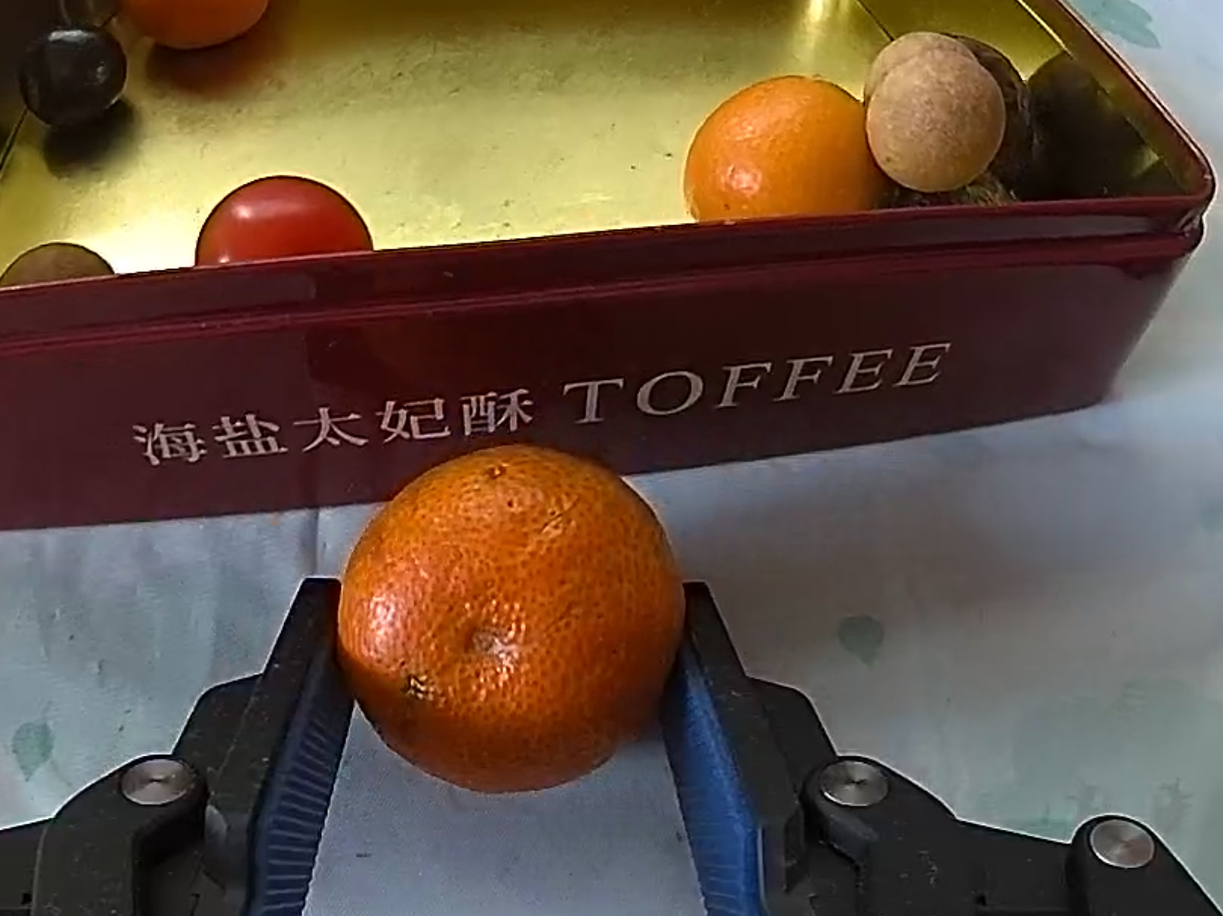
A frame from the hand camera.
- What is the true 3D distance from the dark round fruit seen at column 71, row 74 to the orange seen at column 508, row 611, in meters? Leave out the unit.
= 0.175
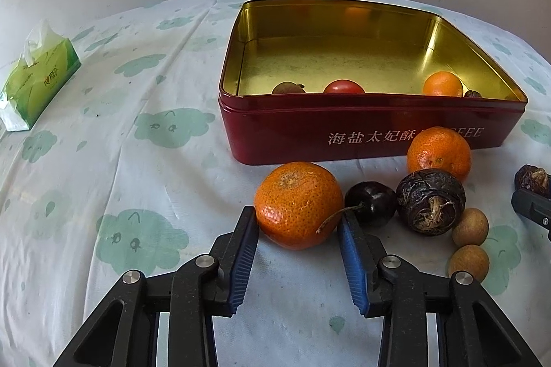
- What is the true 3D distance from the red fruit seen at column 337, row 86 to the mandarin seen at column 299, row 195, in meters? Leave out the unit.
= 0.091
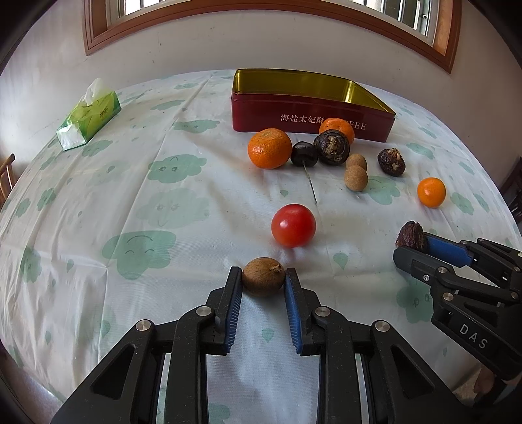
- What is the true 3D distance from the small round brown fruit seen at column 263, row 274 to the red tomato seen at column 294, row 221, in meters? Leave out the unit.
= 0.040
